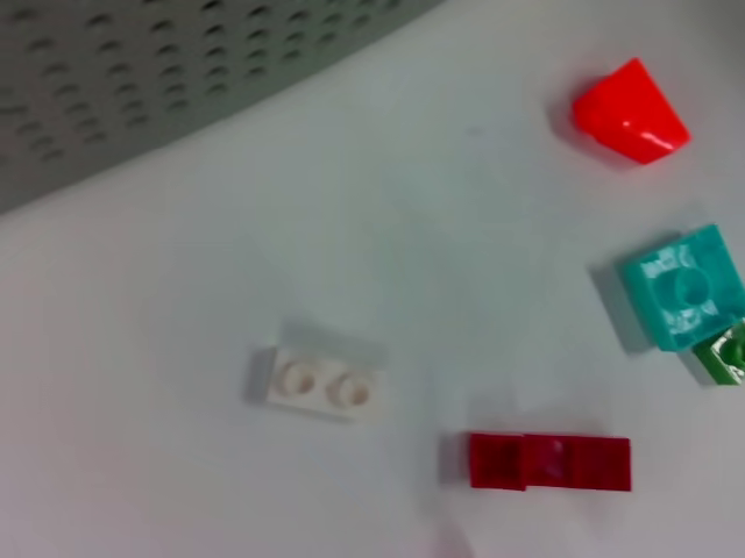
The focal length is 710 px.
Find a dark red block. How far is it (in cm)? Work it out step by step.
Pixel: (547, 459)
Edge pixels: (525, 460), (630, 464)
Apparent size = sqrt((630 - 525)**2 + (464 - 460)**2) = 105 px
Real size ~ 3.2 cm
Depth = focal length * real size / apparent size = 710 * 3.2 / 105 = 21.6 cm
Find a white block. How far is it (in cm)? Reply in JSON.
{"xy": [320, 384], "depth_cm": 20.0}
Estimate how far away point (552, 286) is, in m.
0.228
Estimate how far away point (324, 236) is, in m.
0.214
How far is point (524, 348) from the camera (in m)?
0.224
